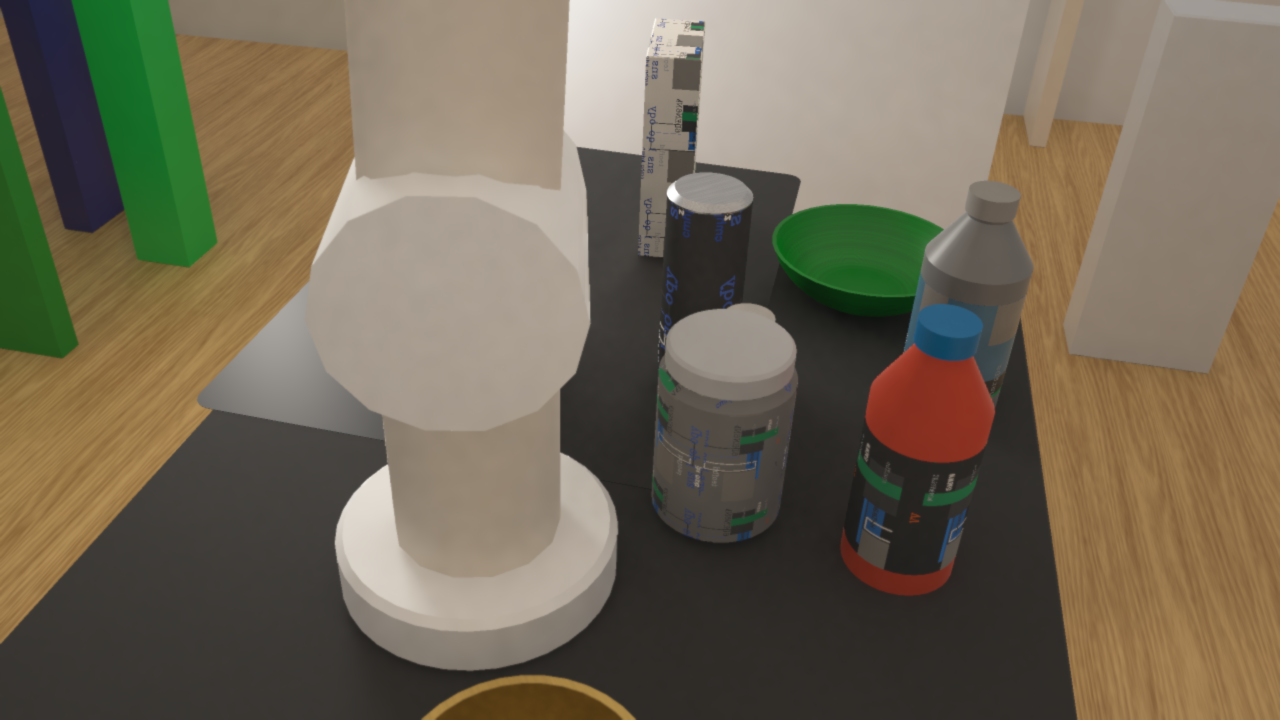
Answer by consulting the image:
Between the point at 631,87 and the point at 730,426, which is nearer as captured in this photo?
the point at 730,426

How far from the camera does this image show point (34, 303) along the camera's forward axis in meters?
2.01

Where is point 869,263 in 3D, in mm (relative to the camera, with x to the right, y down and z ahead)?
(182, -77, 867)

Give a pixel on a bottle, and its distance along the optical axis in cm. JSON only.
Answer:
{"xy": [919, 457], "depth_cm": 52.7}

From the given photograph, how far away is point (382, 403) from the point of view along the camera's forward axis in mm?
446

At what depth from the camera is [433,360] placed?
436mm

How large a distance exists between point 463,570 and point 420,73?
24.6 cm

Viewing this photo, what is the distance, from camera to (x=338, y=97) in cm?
322.5

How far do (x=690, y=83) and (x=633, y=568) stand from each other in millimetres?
374

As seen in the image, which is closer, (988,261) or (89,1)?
(988,261)

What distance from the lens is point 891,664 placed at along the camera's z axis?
1.769 ft

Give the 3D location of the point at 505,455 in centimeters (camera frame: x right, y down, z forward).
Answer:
(-6.1, 4.3, 49.3)

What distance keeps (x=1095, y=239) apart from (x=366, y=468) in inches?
73.00

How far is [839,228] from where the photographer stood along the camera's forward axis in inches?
34.42

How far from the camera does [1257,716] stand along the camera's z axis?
1.49m

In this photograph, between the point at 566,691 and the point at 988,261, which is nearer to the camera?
the point at 566,691

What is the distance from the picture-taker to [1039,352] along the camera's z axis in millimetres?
2224

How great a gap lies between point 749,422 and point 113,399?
1.75 metres

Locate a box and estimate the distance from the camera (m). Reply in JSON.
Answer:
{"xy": [668, 121], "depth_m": 0.807}
